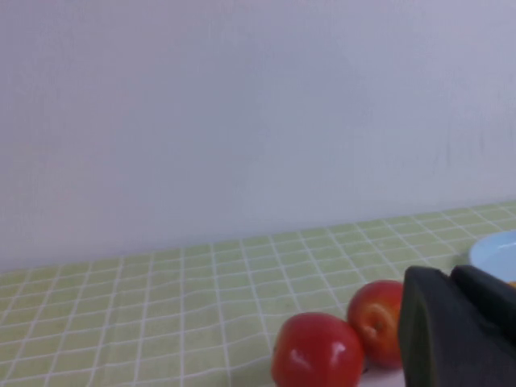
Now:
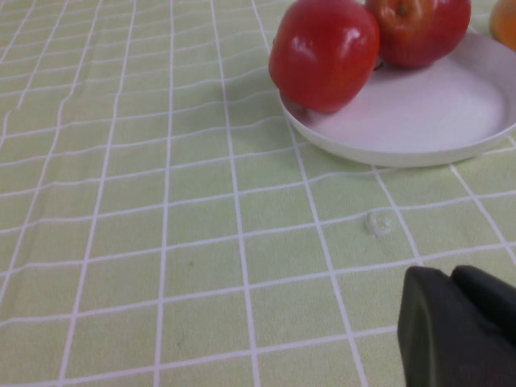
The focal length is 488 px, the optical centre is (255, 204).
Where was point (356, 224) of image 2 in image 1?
out of view
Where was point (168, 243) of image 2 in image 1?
out of view
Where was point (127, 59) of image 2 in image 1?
[142, 340]
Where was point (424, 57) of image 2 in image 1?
[402, 359]
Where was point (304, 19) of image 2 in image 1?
[300, 337]
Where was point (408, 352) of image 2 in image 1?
on the gripper
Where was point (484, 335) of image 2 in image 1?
on the gripper
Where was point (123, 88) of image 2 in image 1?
[138, 374]
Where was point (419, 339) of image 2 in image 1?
on the gripper
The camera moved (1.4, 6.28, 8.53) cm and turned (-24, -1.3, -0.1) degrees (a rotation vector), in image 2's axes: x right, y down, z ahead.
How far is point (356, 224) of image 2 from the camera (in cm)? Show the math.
Match in image 1: out of view, so can't triangulate
Estimated depth ~ 30.0 cm
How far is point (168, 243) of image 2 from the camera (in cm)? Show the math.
Match in image 1: out of view, so can't triangulate
Estimated depth ~ 30.9 cm
